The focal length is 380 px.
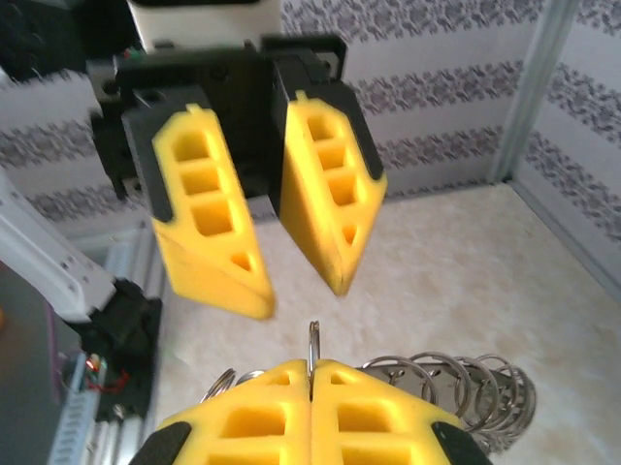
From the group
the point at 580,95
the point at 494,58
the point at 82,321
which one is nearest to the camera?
the point at 82,321

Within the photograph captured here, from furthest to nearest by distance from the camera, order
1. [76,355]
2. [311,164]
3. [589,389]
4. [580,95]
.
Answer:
[580,95] → [76,355] → [589,389] → [311,164]

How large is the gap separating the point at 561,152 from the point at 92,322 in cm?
82.1

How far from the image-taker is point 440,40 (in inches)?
25.76

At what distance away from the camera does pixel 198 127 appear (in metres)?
0.11

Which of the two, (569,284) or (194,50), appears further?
(569,284)

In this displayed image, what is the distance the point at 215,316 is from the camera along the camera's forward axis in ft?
2.04

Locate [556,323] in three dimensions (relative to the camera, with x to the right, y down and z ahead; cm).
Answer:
(37.1, 13.1, 57.0)

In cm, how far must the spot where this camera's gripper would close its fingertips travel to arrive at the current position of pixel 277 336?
51.1

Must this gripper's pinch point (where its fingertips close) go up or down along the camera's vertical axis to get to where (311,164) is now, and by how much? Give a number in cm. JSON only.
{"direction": "up", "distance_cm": 5.8}

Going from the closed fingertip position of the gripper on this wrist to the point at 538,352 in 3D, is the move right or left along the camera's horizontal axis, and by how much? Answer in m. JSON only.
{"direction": "right", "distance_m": 0.324}

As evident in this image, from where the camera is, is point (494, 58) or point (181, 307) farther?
point (494, 58)

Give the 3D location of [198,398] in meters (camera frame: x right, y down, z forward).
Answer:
(-0.156, 0.225, 0.525)

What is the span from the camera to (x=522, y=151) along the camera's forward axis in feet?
2.67

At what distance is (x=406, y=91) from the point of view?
27.95 inches

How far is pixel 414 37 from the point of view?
644 mm

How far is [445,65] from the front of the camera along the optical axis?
688 millimetres

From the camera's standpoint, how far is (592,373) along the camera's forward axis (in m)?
0.51

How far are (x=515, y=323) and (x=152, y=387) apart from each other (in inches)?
21.45

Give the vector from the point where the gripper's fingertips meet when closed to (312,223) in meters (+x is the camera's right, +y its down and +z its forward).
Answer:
(0.000, -0.040, 0.034)

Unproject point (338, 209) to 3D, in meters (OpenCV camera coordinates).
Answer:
(0.008, -0.008, 0.116)

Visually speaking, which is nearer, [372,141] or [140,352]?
[372,141]

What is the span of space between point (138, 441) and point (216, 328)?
0.18 meters

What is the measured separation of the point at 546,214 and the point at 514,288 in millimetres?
221

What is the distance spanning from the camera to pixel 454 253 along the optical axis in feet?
2.25

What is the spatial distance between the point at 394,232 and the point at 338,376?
0.67 metres

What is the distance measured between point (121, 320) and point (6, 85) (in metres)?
0.43
